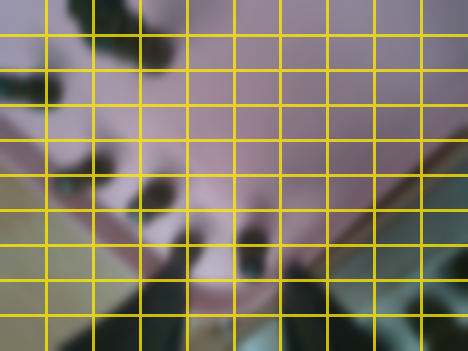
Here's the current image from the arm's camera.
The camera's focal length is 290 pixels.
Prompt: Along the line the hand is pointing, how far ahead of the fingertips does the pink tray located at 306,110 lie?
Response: 5.4 centimeters

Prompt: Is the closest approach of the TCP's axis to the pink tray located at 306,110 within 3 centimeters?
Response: No

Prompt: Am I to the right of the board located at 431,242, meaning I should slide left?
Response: No

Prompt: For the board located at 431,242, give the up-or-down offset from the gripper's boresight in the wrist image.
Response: Up by 0.1 centimeters

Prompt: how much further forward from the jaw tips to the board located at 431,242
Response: 1.8 centimeters

